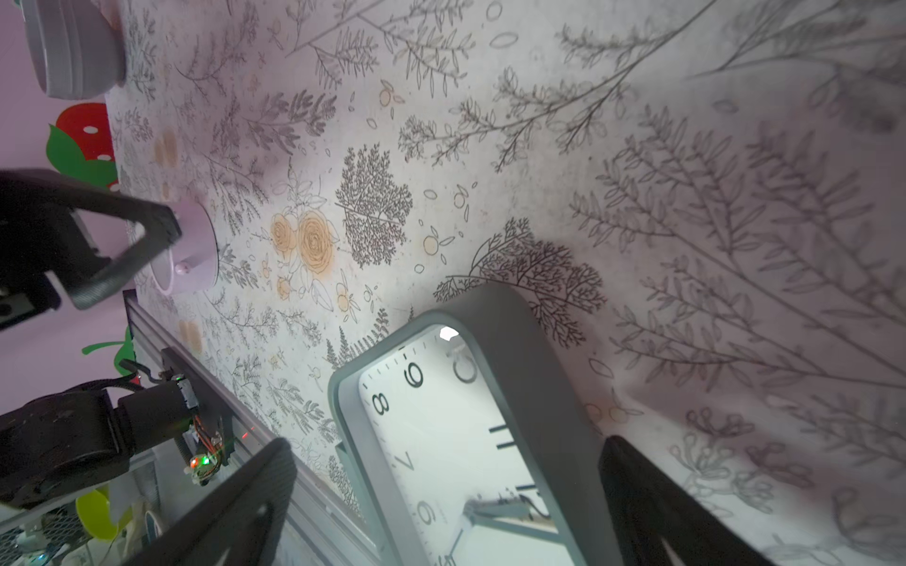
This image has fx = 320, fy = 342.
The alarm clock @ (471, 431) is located 0.053m from the end effector's fingertips.
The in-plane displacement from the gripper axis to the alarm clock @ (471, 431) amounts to 0.010m to the right and 0.036m down.
